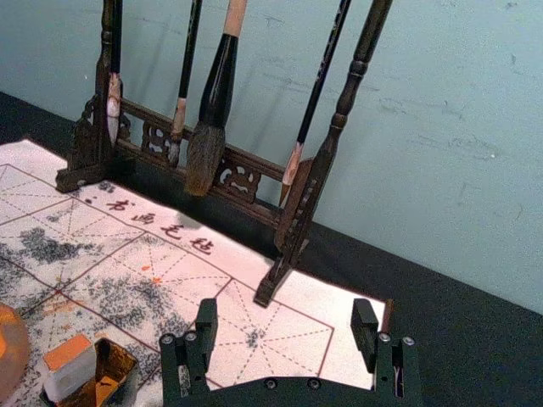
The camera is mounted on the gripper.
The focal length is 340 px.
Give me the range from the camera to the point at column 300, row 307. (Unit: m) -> 0.298
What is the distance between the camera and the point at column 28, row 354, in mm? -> 198
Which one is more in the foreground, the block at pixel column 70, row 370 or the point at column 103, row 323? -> block at pixel column 70, row 370
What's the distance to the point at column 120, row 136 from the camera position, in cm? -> 38.6
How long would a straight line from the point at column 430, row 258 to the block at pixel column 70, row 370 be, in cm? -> 38.8
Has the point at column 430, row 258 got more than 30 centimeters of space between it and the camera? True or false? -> true
